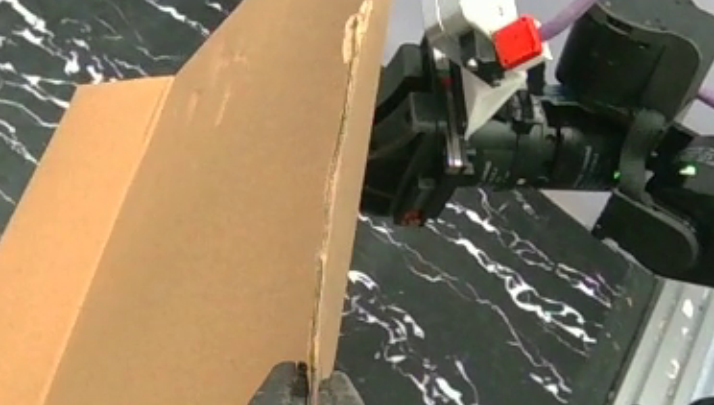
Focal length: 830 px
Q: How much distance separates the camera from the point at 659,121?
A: approximately 435 millimeters
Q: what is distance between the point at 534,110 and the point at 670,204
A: approximately 86 millimeters
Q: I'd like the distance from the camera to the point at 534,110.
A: approximately 451 millimeters
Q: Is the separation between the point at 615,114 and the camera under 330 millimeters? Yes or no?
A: no
